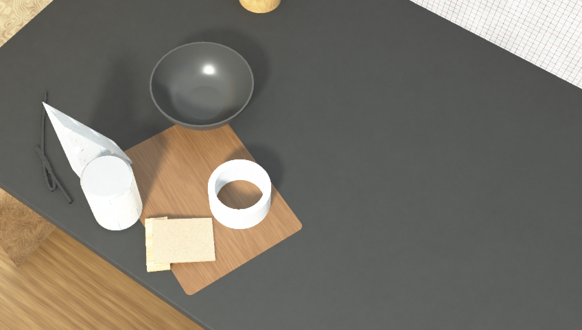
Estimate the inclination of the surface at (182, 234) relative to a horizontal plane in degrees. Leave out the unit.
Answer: 8
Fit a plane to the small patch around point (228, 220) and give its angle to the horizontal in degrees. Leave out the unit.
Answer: 90
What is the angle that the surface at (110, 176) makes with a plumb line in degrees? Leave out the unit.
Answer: 90
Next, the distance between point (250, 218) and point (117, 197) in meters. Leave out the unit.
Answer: 0.202
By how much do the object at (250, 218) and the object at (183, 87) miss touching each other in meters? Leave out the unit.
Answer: 0.063
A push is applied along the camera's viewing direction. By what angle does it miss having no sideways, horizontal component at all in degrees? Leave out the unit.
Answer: 29
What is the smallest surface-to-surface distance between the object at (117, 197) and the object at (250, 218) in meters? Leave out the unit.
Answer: 0.103
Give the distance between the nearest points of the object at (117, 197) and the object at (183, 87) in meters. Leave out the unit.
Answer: 0.113
